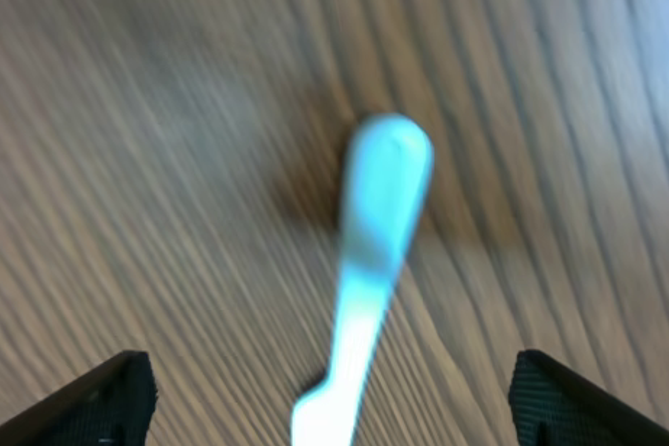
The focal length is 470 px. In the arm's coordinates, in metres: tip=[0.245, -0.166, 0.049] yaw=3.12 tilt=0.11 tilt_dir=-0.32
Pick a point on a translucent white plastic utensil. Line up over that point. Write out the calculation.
Translucent white plastic utensil: at (390, 157)
Spot straight below the gripper: (346, 242)
Gap right in the picture ≈ 0.012 m
Gap up in the picture ≈ 0.028 m
Picture right, in the arm's axes = (cos(yaw), sin(yaw)) = (cos(3.12), sin(3.12)) = (-1.000, 0.022)
Picture up, in the arm's axes = (-sin(yaw), cos(yaw)) = (-0.022, -1.000)
Move = gap right · picture right + gap up · picture up = 0.012 · (-1.000, 0.022) + 0.028 · (-0.022, -1.000) = (-0.013, -0.028) m
New position = tip + move = (0.245, -0.166) + (-0.013, -0.028) = (0.232, -0.194) m
Distance to move = √((-0.013)² + (-0.028)²) = 0.031 m
Lined up before the move (within 0.02 m)? 0.031 ≥ 0.02, so no
